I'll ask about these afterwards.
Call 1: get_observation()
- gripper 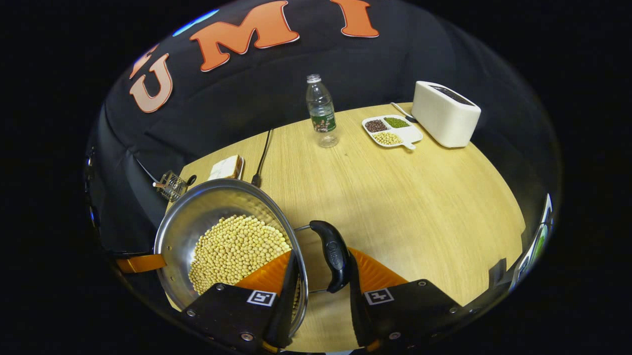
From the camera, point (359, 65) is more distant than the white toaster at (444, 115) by 15.2 centimetres.
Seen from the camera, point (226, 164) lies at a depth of 42.8 centimetres.
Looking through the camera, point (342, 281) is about 9.8 centimetres away.
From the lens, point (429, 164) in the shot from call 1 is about 32.7 centimetres away.
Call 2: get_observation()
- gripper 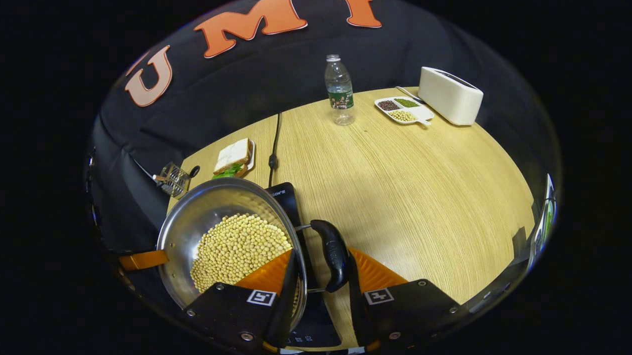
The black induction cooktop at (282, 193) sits 25.6 centimetres from the camera.
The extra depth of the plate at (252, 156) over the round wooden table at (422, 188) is 14.6 centimetres.
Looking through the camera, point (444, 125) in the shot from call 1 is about 29.7 centimetres away.
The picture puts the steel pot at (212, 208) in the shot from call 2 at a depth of 21.5 centimetres.
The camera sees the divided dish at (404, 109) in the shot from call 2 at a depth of 38.9 centimetres.
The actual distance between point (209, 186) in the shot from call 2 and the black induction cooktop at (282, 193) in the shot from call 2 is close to 11.8 centimetres.
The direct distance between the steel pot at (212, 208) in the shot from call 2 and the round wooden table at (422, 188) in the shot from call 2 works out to 37.4 centimetres.
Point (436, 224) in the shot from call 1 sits 23.2 centimetres from the camera.
